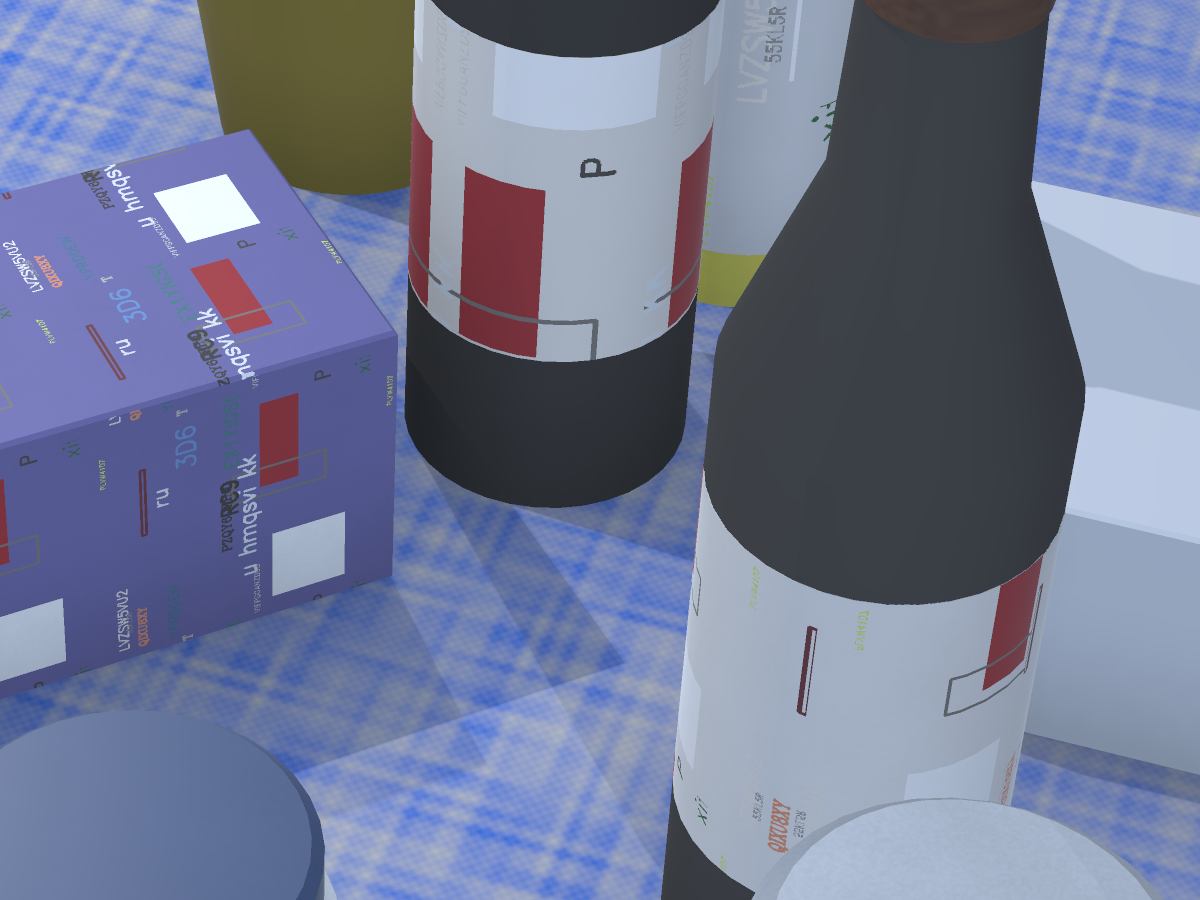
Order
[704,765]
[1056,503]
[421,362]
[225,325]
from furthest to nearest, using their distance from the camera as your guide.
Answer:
[421,362] → [225,325] → [704,765] → [1056,503]

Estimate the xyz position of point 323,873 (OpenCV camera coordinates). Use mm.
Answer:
(-42, 65, 578)

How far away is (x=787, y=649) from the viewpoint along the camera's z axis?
0.614m

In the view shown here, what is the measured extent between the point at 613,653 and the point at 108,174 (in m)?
0.139

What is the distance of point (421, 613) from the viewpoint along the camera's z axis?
2.485 feet

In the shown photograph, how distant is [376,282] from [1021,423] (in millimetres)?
274

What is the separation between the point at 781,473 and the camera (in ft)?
1.943

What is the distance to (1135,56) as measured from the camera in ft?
2.996

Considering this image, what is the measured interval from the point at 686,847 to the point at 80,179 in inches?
7.50

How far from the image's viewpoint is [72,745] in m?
0.591

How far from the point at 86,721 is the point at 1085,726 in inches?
8.84

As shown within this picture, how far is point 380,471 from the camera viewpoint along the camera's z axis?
2.437ft

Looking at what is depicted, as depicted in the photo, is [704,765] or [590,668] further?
[590,668]

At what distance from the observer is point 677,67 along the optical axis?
0.717m

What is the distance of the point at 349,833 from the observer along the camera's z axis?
0.712 m

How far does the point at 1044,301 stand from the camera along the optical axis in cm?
58.6

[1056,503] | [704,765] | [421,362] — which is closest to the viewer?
[1056,503]

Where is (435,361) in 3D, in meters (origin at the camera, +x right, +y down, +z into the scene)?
(-0.034, -0.018, 0.771)

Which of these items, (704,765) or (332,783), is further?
(332,783)

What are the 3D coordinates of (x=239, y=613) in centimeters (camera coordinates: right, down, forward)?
(-7.2, 3.2, 74.9)

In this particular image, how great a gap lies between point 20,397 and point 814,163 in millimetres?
197

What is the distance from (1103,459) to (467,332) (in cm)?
13.2
